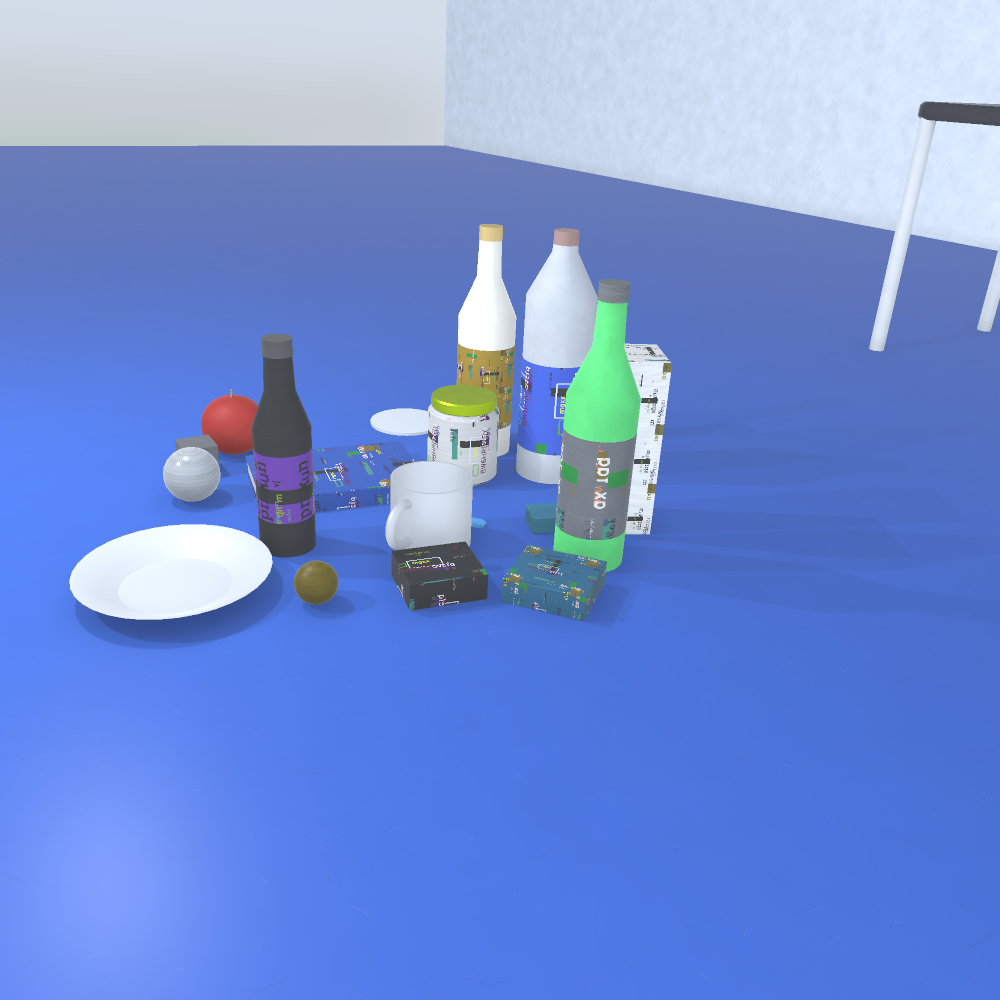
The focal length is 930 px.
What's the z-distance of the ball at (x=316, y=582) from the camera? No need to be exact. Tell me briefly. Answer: Around 88 cm.
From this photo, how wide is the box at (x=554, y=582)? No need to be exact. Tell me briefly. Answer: Best guess: 9 cm.
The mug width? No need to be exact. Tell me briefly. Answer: 9 cm
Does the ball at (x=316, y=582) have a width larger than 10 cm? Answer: no
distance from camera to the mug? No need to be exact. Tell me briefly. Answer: About 97 cm from the camera.
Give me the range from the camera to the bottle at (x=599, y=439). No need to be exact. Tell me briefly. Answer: 92 cm.
